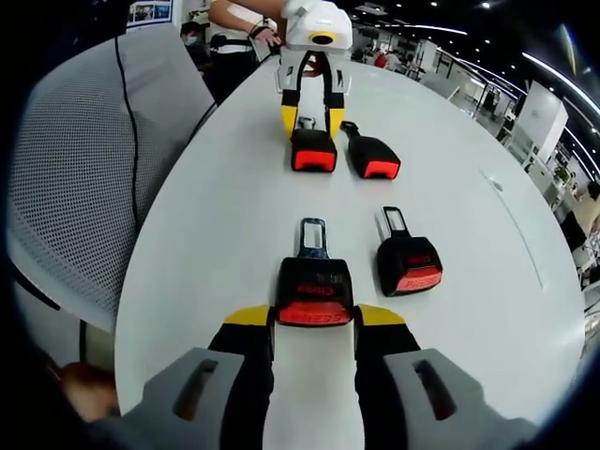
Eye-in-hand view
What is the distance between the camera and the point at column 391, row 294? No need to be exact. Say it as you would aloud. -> Fifteen centimetres.
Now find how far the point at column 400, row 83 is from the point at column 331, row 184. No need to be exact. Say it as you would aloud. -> One hundred two centimetres.
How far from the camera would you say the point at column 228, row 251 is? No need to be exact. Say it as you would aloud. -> Seventeen centimetres.
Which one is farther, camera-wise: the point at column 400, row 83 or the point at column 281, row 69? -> The point at column 400, row 83.
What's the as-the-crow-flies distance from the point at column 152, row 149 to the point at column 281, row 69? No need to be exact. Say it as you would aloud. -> Twenty-one centimetres.
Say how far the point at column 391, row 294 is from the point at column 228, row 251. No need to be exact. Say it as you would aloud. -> Fifteen centimetres.
